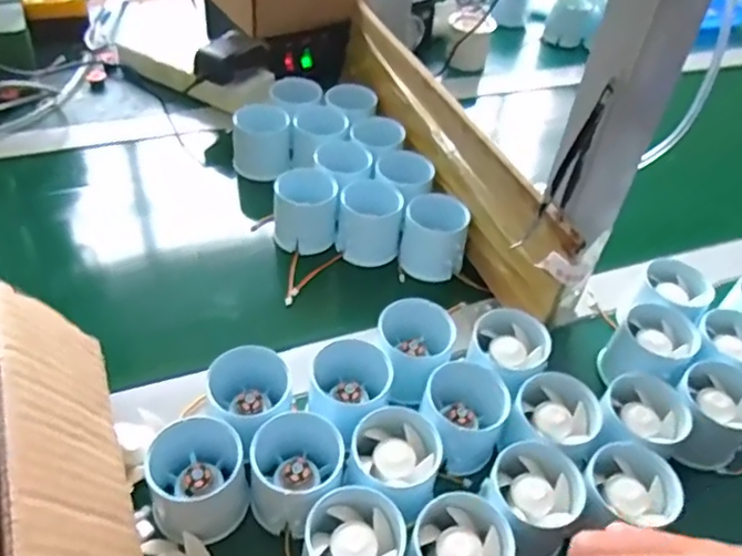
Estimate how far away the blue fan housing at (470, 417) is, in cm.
41.2
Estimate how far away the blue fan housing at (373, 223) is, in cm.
55.6
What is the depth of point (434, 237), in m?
0.519
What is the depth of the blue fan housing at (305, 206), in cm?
54.7
